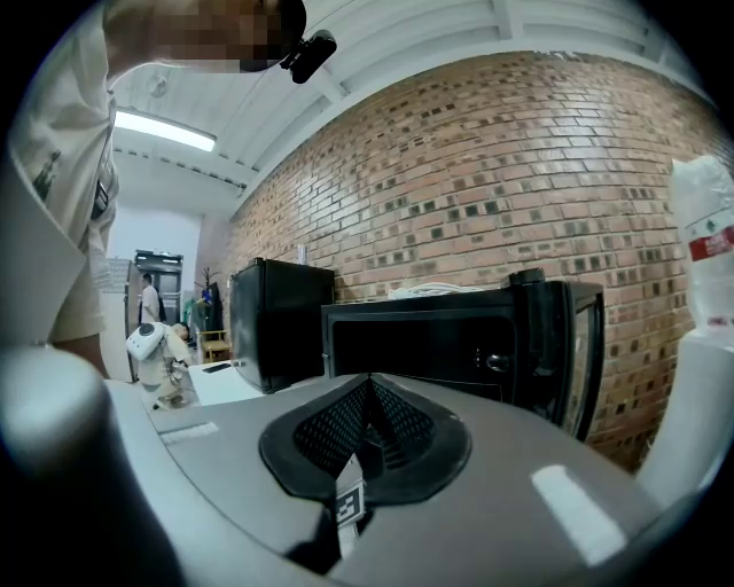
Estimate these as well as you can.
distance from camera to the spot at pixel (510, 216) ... 46.6 centimetres.
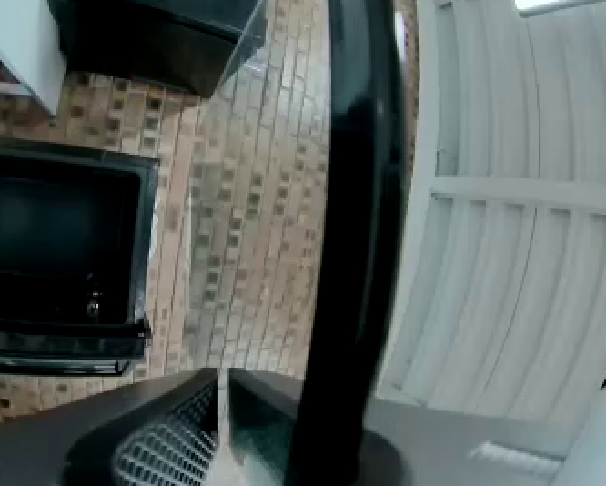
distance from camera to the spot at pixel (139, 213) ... 45.8 centimetres.
